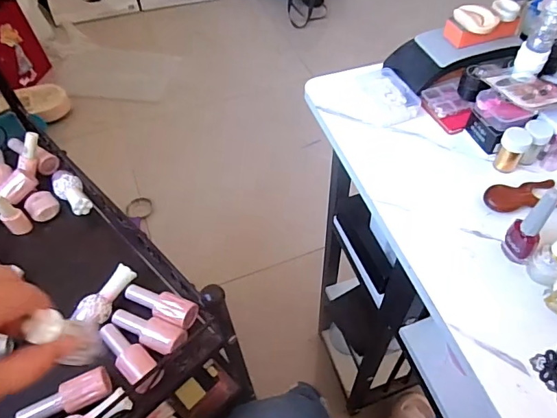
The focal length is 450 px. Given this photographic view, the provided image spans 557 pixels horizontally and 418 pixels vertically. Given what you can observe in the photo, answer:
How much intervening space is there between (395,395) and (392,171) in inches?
26.46

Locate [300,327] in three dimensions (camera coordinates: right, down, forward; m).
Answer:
(0.069, 0.358, 1.344)

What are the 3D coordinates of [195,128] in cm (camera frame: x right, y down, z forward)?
(-35.9, -34.9, 197.0)

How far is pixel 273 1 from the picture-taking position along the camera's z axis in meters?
2.148

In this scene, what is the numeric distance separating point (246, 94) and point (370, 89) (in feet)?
4.690

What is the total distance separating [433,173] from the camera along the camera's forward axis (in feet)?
1.680

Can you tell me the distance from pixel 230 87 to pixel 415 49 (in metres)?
1.466

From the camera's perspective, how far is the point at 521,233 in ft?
1.373

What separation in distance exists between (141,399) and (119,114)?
164.0 centimetres

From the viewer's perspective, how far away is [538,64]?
529 millimetres

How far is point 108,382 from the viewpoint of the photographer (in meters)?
0.471

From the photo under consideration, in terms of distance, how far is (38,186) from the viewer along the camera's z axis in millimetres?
650

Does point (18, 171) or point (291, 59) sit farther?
point (291, 59)

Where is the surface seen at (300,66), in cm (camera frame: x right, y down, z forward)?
(10.0, -62.3, 194.6)

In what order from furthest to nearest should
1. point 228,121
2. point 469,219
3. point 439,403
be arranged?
point 228,121, point 439,403, point 469,219

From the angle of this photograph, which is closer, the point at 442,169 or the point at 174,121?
the point at 442,169

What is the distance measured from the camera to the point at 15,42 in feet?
5.569

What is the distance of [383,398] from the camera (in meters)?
1.004

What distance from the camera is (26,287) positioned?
31.5 cm

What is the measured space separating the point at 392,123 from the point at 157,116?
1.578 meters

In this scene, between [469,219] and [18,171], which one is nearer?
[469,219]

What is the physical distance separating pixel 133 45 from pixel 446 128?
6.000 ft

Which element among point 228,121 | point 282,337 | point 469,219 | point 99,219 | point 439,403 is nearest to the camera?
point 469,219
